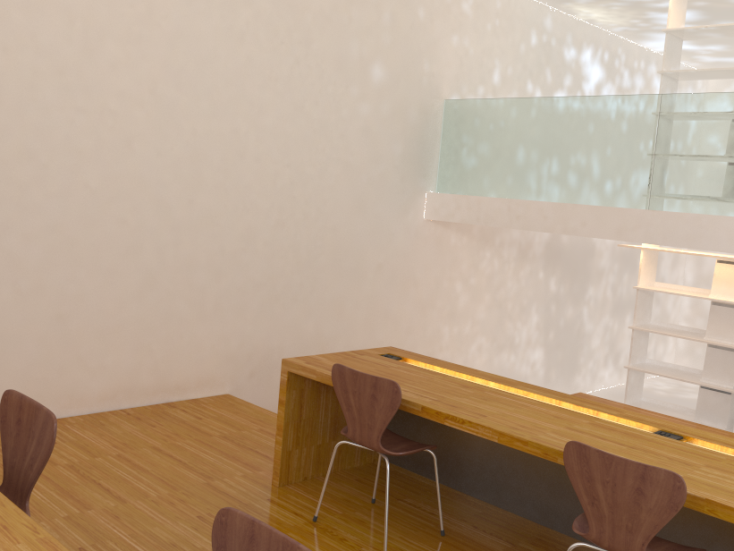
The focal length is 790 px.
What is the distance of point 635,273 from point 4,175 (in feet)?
24.1

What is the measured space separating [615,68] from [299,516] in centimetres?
664

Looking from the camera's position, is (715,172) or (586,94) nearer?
(715,172)

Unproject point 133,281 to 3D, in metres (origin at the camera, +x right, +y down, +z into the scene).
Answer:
(-1.38, 0.03, 4.68)

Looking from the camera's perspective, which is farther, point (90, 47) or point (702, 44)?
point (702, 44)

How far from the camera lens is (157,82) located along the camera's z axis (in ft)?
15.1

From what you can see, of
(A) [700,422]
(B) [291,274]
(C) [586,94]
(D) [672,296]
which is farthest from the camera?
(D) [672,296]

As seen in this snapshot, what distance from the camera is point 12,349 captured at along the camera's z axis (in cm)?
422

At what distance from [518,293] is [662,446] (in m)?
4.85

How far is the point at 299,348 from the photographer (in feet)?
18.8

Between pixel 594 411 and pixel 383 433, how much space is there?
2.88ft

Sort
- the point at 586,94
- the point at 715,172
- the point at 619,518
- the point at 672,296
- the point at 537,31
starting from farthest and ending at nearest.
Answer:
1. the point at 672,296
2. the point at 586,94
3. the point at 537,31
4. the point at 715,172
5. the point at 619,518

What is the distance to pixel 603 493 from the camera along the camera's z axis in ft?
8.04

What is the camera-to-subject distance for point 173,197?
15.7 feet

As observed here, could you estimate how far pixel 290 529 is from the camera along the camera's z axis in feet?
10.8

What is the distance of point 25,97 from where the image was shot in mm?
4075

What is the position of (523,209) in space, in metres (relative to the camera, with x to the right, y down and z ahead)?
(1.15, -0.49, 5.85)

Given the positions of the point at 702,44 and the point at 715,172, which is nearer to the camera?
the point at 715,172

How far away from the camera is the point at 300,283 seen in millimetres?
5636

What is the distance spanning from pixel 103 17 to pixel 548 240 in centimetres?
499

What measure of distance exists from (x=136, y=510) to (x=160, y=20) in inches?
109

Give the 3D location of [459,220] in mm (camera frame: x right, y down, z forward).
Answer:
(726, -435, 6263)

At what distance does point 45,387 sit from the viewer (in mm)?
4380
